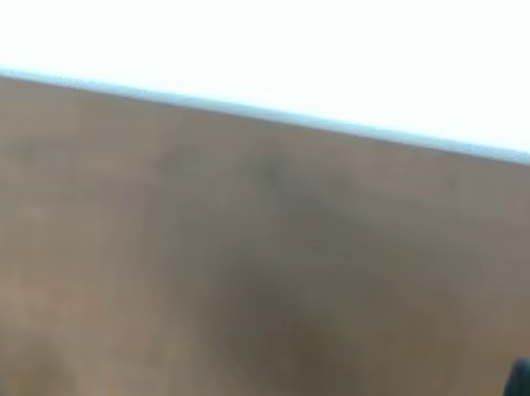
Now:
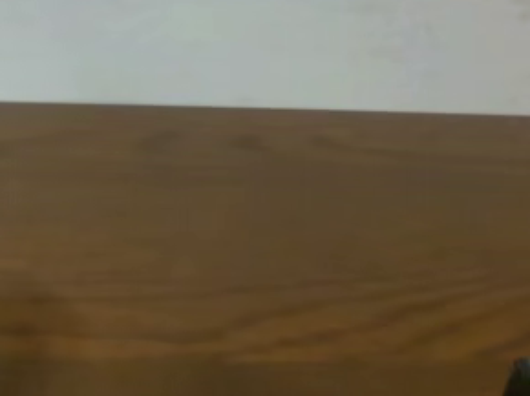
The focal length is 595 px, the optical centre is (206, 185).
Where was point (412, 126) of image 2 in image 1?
[437, 166]
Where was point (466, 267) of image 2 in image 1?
[427, 380]
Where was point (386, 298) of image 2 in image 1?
out of view
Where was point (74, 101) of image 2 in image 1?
[105, 88]
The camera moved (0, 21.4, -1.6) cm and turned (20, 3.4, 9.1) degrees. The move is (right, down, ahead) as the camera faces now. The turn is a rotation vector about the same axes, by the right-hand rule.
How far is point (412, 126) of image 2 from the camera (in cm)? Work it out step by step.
Same point in image 1: (437, 166)
Lens distortion: small
Corrected for the turn = (437, 166) rotated by (-20, -3.4, -9.1) degrees = (416, 342)
Parallax in y = 342 − 126 = 216 px
Pixels from centre = 342 − 185 = 157 px
Depth = (focal length × move down − pixels from centre × move ahead) / parallax = (595 × 21.4 − 157 × (-1.6)) / 216 = (12733 − (-251.2)) / 216 = 12984.2 / 216 = 60.1 cm
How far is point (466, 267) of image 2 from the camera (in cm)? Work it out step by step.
Same point in image 1: (427, 380)
Lens distortion: small
Corrected for the turn = (427, 380) rotated by (-20, -3.4, -9.1) degrees = (476, 597)
Parallax in y = 597 − 267 = 330 px
Pixels from centre = 597 − 185 = 412 px
Depth = (focal length × move down − pixels from centre × move ahead) / parallax = (595 × 21.4 − 412 × (-1.6)) / 330 = (12733 − (-659.2)) / 330 = 13392.2 / 330 = 40.6 cm
